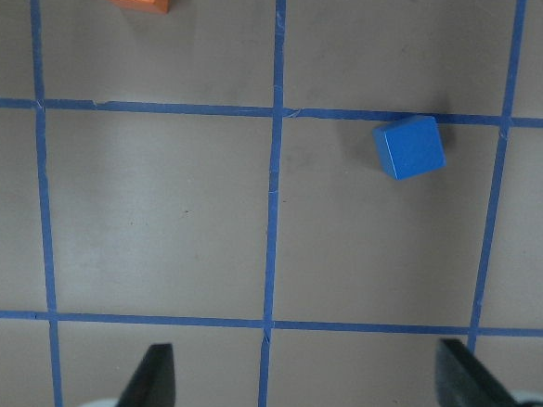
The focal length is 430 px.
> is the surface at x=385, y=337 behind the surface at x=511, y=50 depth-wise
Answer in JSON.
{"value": true}
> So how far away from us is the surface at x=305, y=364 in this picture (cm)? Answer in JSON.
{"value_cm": 50.8}
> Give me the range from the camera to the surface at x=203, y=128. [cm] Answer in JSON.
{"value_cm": 44.9}
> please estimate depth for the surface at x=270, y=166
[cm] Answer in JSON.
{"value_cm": 45.8}
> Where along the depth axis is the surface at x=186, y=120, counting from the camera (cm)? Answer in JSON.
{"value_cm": 44.7}
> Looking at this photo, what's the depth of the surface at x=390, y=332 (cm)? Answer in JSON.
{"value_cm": 49.9}
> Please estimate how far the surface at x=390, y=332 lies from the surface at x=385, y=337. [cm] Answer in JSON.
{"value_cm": 0.8}
